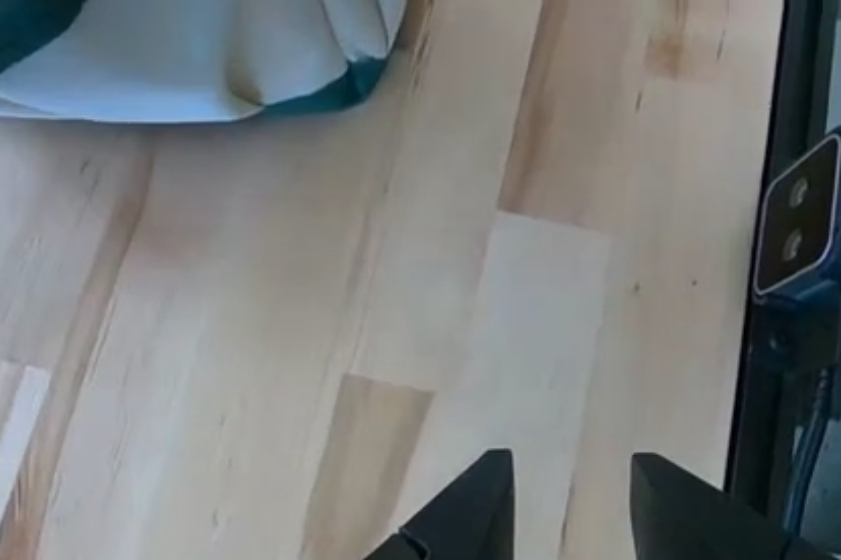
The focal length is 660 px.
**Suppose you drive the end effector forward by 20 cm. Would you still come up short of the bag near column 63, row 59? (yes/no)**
No

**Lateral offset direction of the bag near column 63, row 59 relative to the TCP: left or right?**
Left

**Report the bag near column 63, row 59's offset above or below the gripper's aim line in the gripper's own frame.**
7.6 cm up

